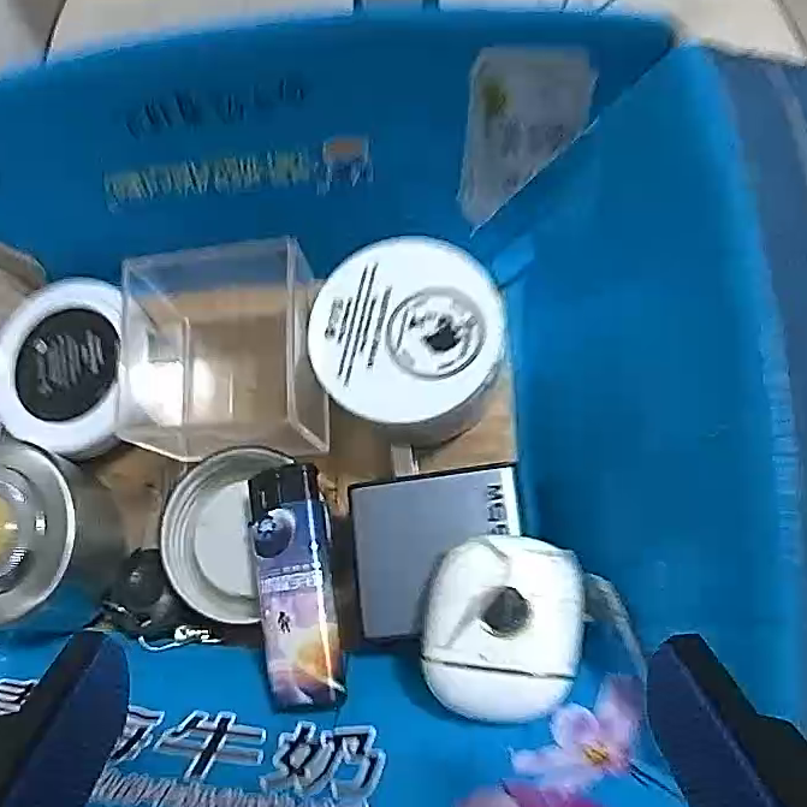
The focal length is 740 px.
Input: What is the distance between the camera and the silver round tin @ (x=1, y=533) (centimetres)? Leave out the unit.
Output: 23.3
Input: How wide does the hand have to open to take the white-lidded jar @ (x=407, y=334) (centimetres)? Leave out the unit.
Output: 7.0
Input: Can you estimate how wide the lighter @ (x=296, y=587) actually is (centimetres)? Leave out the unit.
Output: 2.6
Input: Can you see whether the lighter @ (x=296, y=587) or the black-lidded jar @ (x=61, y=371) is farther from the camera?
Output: black-lidded jar
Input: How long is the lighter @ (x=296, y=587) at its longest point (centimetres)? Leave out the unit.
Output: 8.0
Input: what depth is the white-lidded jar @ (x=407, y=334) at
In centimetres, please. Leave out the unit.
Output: 24.9
